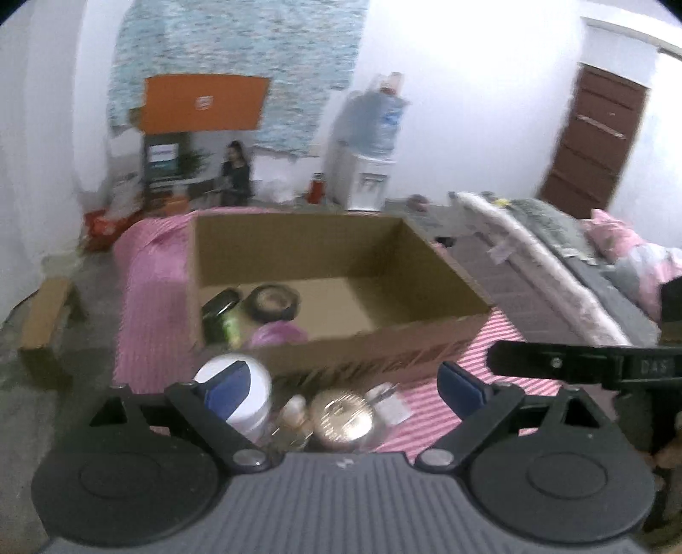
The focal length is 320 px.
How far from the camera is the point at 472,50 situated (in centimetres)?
164.0

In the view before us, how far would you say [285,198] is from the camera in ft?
5.878

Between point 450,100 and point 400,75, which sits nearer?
point 400,75

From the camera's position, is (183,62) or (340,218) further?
(183,62)

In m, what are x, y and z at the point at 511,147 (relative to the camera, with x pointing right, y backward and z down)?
(1.441, -2.294, -1.249)

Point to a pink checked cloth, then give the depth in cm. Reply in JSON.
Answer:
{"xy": [149, 298], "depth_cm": 36.5}

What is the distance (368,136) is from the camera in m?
1.707

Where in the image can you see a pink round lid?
(277, 335)

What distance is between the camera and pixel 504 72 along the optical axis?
70.93 inches

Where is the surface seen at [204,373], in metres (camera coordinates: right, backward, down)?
(-0.094, -0.194, 0.055)

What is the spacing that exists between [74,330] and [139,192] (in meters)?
0.709

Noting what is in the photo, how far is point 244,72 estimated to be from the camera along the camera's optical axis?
136.7 cm

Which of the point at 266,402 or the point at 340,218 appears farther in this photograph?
the point at 340,218

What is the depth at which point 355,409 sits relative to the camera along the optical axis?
0.273 meters

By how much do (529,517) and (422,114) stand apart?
2.276 metres

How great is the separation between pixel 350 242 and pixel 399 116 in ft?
5.018

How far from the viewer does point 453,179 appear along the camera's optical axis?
7.579 ft

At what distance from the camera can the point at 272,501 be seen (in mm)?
46

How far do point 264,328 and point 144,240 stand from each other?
281 millimetres
